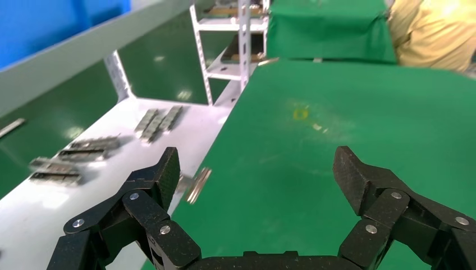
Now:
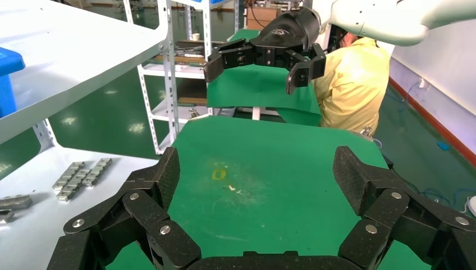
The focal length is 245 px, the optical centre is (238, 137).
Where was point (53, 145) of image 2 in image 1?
[128, 96]
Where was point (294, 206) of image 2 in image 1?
[392, 146]
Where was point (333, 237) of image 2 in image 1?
[446, 178]
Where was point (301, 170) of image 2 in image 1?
[394, 110]
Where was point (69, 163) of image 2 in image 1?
[146, 110]
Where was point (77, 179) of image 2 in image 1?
[155, 124]
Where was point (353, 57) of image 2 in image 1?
out of view
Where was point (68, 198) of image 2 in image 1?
[149, 141]
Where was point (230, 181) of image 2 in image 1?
[314, 121]
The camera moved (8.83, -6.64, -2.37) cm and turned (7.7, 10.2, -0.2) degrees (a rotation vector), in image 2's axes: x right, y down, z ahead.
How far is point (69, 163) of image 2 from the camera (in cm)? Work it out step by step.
Match in image 1: (146, 110)
Lens distortion: small
Corrected for the turn = (146, 110) rotated by (-7.7, -10.2, 0.2) degrees = (93, 142)
Disparity in x = 93 - 69 = 24 px
Pixels from centre = 93 - 238 = -145 px
Depth = (focal length * move right - pixels from centre * move ahead) / disparity = (245 * 8.83 - (-145) * (-2.37)) / 24 = (2163.35 - 343.65) / 24 = 1819.7 / 24 = 75.8 cm
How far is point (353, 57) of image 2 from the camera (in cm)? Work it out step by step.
Match in image 1: out of view, so can't triangulate
Depth by eye ~ 131.7 cm
